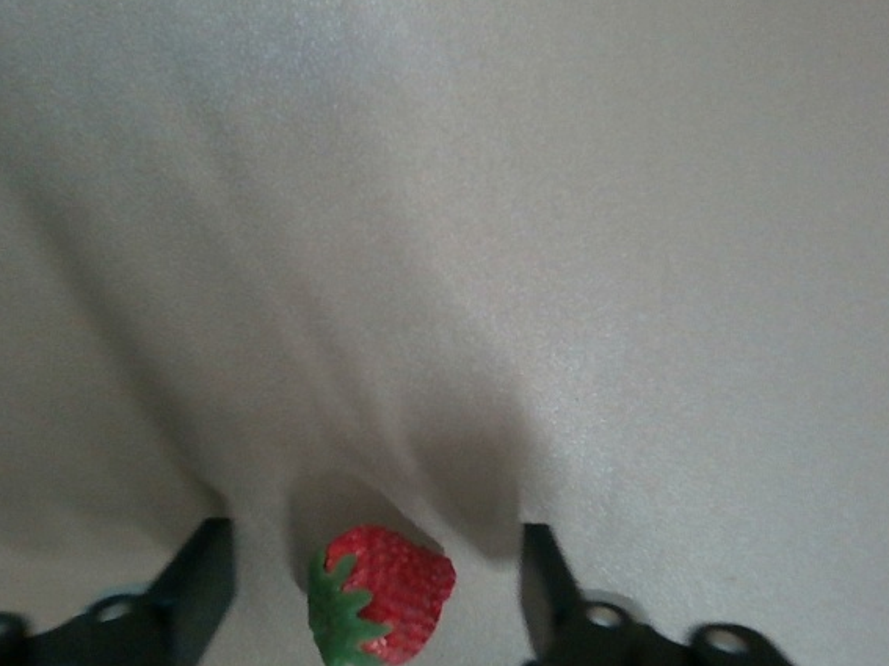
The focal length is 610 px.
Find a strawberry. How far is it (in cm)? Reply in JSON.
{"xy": [381, 588], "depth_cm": 13.6}
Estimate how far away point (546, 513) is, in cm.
15.5
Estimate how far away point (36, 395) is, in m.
0.14
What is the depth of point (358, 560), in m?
0.14
